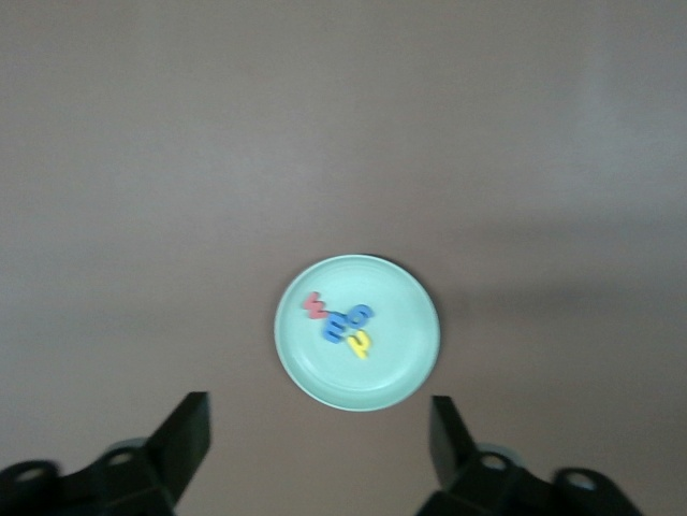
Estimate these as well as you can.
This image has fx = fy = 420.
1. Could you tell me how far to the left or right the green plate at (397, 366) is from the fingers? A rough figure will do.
right 7 centimeters
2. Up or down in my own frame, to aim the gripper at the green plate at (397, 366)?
down
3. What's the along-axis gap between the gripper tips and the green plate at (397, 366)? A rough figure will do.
36 centimeters
